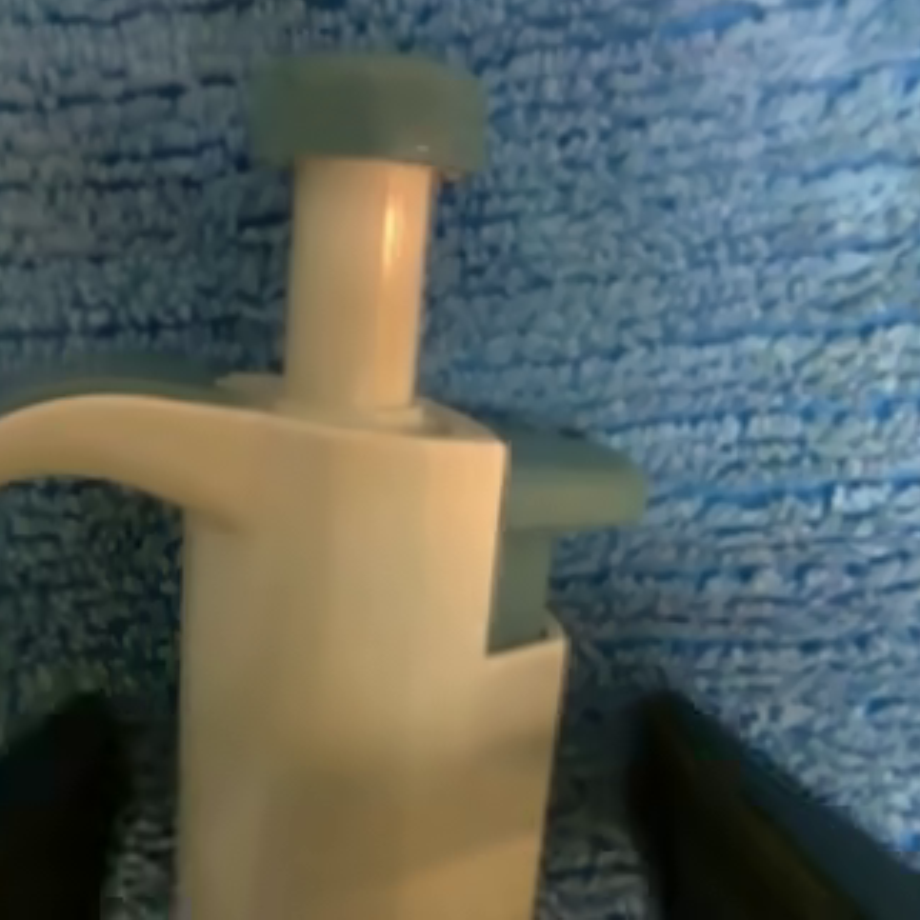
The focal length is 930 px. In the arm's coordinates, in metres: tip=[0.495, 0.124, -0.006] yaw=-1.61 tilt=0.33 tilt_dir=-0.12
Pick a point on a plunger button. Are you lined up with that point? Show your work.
Plunger button: pixel (367, 112)
Spot straight below the gripper: (356, 752)
Offset right in the picture ≈ 0.002 m
Offset up in the picture ≈ 0.060 m
Picture right, in the arm's axes = (cos(yaw), sin(yaw)) = (cos(-1.61), sin(-1.61)) = (-0.039, -0.999)
Picture up, in the arm's axes = (-sin(yaw), cos(yaw)) = (0.999, -0.039)
Move = offset right × picture right + offset up × picture up = 0.002 × (-0.039, -0.999) + 0.060 × (0.999, -0.039) = (0.060, -0.004) m
Goal = tip + move = (0.495, 0.124) + (0.060, -0.004) = (0.555, 0.120) m
Length of the move = √(0.060² + (-0.004)²) = 0.060 m
Lined up (within 0.02 m)? 0.060 ≥ 0.02, so no
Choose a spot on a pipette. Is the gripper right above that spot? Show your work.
Pipette: pixel (361, 664)
Spot straight below the gripper: (356, 752)
Offset right in the picture ≈ 0.001 m
Offset up in the picture ≈ 0.021 m
Picture right, in the arm's axes = (cos(yaw), sin(yaw)) = (cos(-1.61), sin(-1.61)) = (-0.039, -0.999)
Picture up, in the arm's axes = (-sin(yaw), cos(yaw)) = (0.999, -0.039)
Move = offset right × picture right + offset up × picture up = 0.001 × (-0.039, -0.999) + 0.021 × (0.999, -0.039) = (0.021, -0.002) m
Goal = tip + move = (0.495, 0.124) + (0.021, -0.002) = (0.516, 0.122) m
Length of the move = √(0.021² + (-0.002)²) = 0.021 m
Lined up (within 0.02 m)? 0.021 ≥ 0.02, so no
